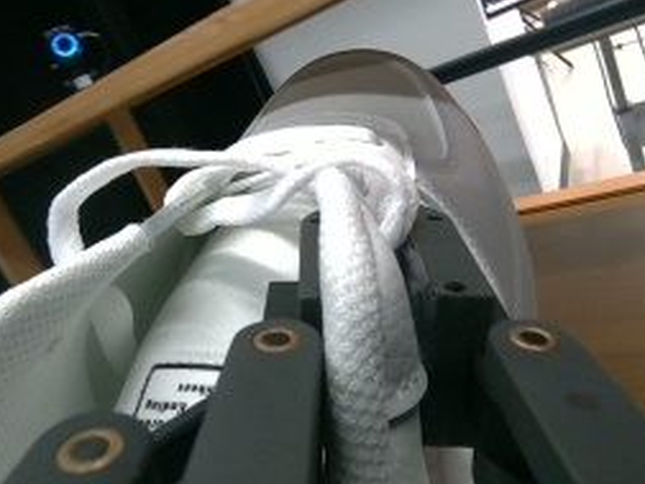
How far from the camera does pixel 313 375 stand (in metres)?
0.071

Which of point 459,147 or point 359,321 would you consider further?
point 459,147

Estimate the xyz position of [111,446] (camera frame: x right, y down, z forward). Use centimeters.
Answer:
(-2.3, 2.2, 6.2)

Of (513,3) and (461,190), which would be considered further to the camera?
(513,3)

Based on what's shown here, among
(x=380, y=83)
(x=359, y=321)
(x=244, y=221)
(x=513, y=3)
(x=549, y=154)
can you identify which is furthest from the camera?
(x=549, y=154)

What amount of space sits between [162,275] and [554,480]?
111 mm

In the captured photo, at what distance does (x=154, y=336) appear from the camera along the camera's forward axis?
13.0 cm

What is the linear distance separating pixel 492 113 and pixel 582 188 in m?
1.457

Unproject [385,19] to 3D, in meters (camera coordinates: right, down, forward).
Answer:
(0.199, -0.706, 1.729)

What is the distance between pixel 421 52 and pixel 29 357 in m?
1.787

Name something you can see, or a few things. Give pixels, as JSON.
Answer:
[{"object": "laces", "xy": [295, 185]}]

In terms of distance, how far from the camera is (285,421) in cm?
6.3

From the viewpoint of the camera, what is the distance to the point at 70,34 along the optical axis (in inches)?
58.41

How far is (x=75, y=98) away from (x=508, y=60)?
1079 mm

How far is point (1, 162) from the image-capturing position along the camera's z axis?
0.258m

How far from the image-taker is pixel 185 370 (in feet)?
0.371

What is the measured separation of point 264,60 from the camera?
1953mm

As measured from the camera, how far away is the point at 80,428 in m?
0.064
